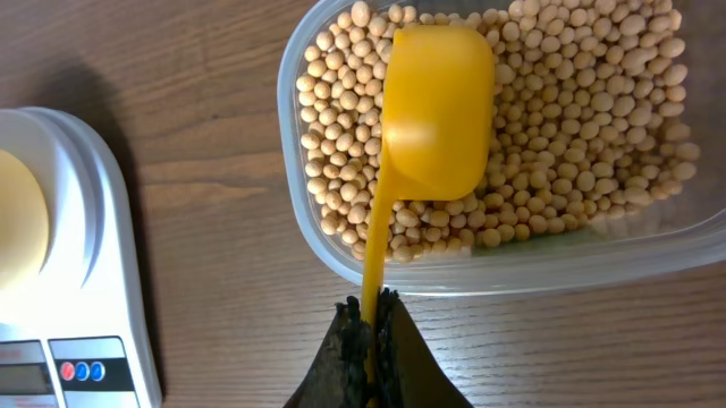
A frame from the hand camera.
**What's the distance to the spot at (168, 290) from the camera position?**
249 mm

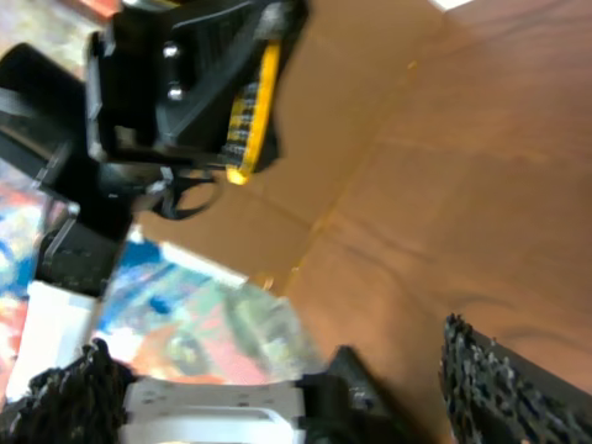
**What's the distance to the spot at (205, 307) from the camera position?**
1035 mm

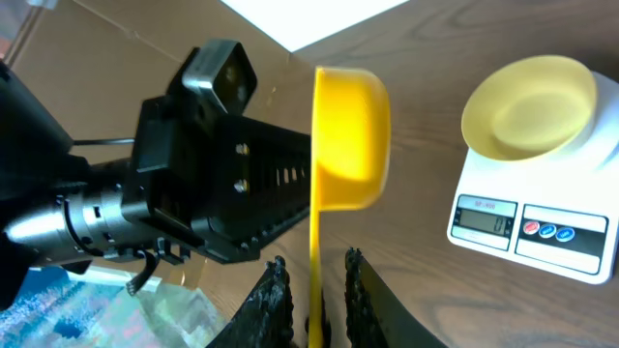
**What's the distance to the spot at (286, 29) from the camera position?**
951 mm

